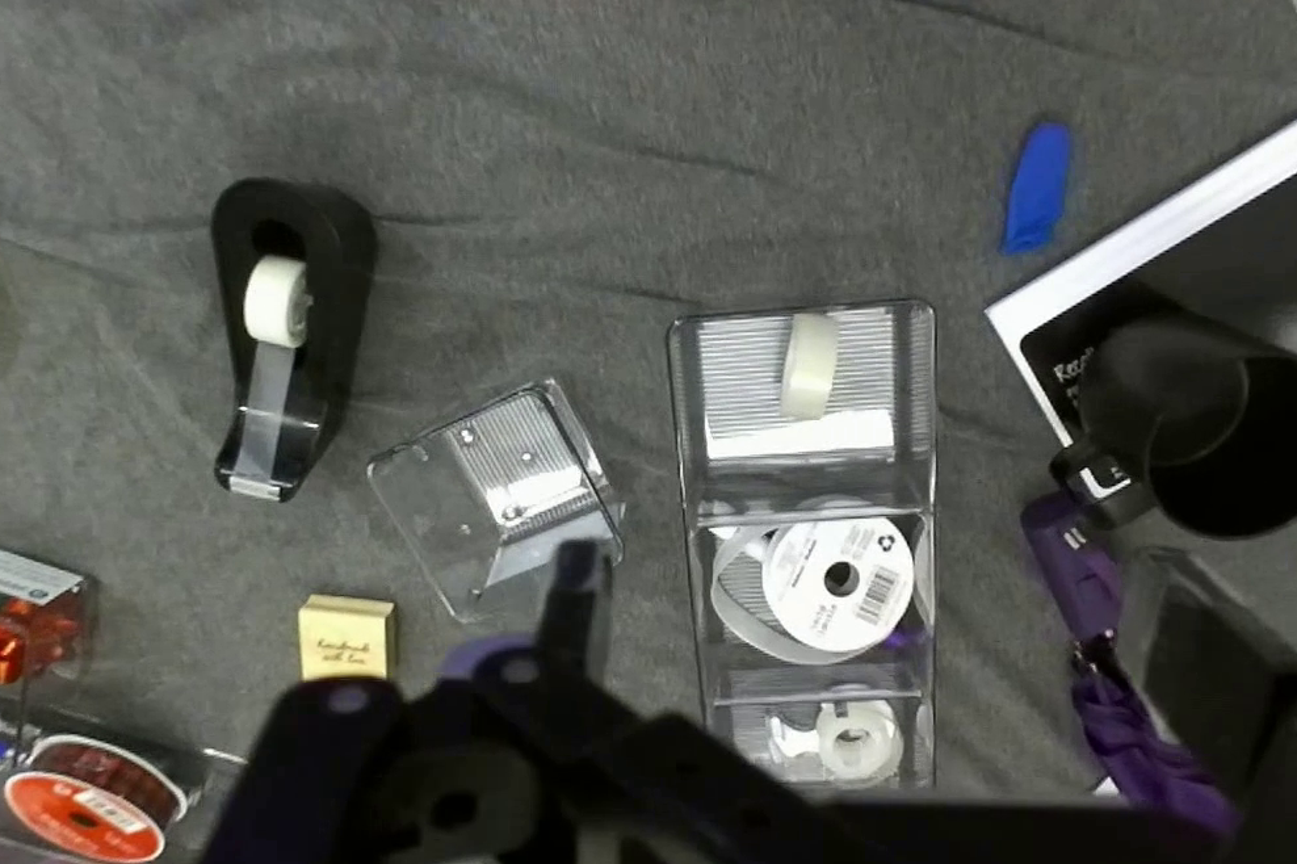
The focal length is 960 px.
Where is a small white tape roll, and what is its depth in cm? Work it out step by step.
Pixel: (811, 367)
Endpoints: (802, 419), (818, 312)
Apparent span = sqrt((818 - 802)**2 + (419 - 312)**2) = 108 px
Real span ~ 5.4 cm
Distance = focal length * real span / apparent span = 960 * 5.4 / 108 = 48.0 cm
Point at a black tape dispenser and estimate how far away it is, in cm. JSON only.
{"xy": [289, 327], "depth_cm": 47.5}
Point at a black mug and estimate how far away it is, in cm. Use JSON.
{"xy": [1221, 433], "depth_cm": 47.3}
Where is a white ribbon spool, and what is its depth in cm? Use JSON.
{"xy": [839, 581], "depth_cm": 54.6}
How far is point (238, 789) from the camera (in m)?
0.095
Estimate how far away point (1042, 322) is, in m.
0.495
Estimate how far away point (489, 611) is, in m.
0.591
